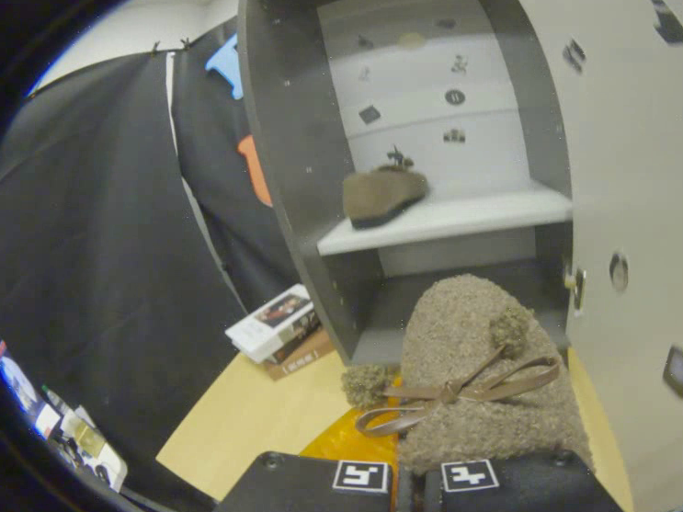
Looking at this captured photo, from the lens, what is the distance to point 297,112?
41.5 centimetres

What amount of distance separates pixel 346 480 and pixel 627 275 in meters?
0.280

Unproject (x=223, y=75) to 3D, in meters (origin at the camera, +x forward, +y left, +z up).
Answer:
(0.766, 0.459, 0.696)

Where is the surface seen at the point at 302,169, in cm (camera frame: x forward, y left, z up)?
(42.4, 6.2, 14.6)

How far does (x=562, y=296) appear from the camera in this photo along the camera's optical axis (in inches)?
15.47

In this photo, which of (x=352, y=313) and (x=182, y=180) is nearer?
(x=352, y=313)

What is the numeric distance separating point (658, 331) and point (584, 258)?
0.164 m

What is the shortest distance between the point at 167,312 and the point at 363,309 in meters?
0.692

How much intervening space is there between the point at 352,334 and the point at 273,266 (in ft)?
1.853

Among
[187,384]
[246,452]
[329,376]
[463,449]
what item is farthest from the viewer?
[187,384]

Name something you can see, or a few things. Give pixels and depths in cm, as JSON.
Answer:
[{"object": "grey shoe cabinet", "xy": [293, 169], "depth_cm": 40.2}, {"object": "fuzzy brown shoe", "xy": [478, 372], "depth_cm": 10.0}, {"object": "wooden floor", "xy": [246, 416], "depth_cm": 53.9}]

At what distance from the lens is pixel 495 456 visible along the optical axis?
6.0 cm

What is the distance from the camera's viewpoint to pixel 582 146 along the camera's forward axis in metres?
0.209

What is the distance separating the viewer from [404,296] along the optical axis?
2.010ft

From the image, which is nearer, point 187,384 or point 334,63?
point 334,63

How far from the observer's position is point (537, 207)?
31.7 cm

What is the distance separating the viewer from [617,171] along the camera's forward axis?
0.515 ft

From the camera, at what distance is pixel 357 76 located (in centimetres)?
51.8
